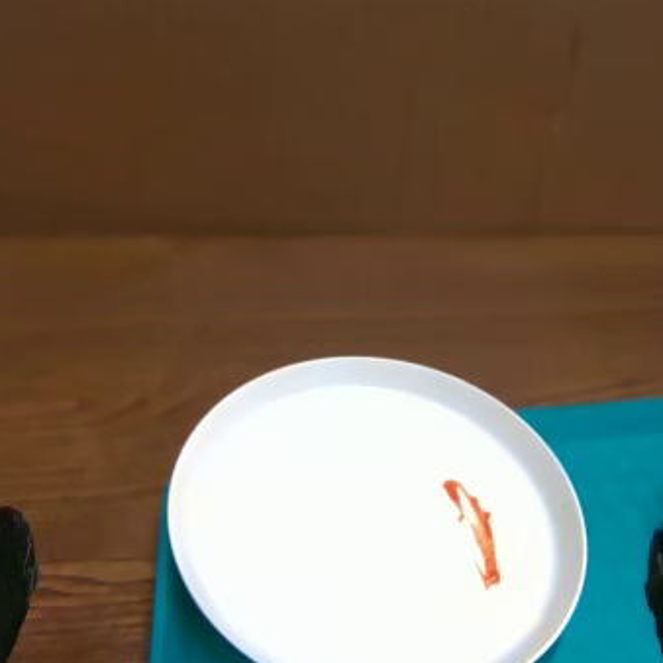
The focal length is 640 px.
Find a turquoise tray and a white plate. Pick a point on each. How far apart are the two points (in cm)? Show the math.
Turquoise tray: at (634, 446), depth ~ 37.1 cm
White plate: at (332, 563), depth ~ 28.2 cm
Gap across the image ~ 17.9 cm
Depth gap = 37.1 - 28.2 = 8.9 cm
Total distance = sqrt(gap across the image**2 + depth gap**2) = sqrt(17.9**2 + 8.9**2) = 20.0 cm
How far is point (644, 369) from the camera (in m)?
0.445
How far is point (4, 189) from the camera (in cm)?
55.9
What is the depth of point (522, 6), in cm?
53.4
